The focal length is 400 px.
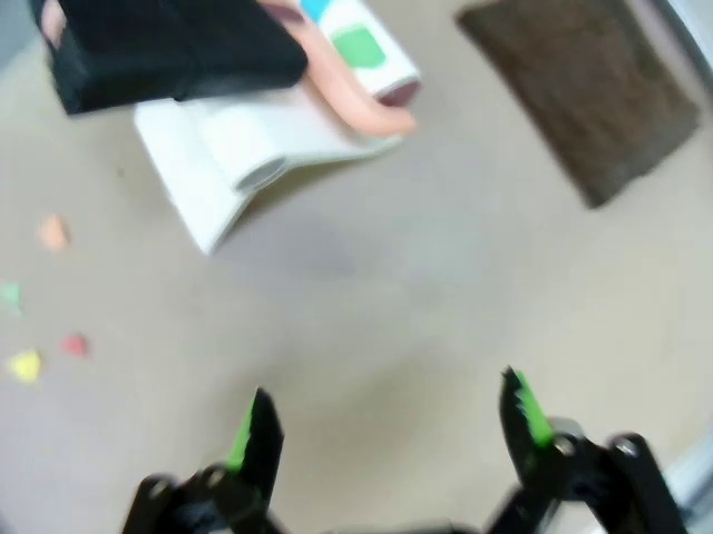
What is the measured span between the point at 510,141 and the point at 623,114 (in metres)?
0.10

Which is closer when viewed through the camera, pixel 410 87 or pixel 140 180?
pixel 410 87

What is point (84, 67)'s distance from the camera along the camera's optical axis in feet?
0.21

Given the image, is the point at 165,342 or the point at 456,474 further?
the point at 456,474

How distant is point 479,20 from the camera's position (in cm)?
22.1

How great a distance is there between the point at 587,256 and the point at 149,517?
0.27 metres

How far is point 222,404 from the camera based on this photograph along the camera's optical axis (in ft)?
0.74

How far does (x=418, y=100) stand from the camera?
0.746 feet

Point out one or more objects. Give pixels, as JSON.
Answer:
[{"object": "dustpan", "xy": [217, 167]}]

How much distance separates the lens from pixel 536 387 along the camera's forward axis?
0.799 feet

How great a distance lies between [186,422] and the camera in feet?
0.74

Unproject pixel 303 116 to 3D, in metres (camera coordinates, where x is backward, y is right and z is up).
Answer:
(-0.148, -0.024, 0.068)

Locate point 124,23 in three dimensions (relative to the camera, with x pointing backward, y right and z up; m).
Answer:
(-0.075, -0.062, 0.069)

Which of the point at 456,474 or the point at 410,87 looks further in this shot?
the point at 456,474

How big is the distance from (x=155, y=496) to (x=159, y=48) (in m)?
0.11

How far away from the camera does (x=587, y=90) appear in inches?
8.96

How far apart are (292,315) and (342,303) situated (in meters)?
0.03

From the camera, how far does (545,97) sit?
0.23 meters
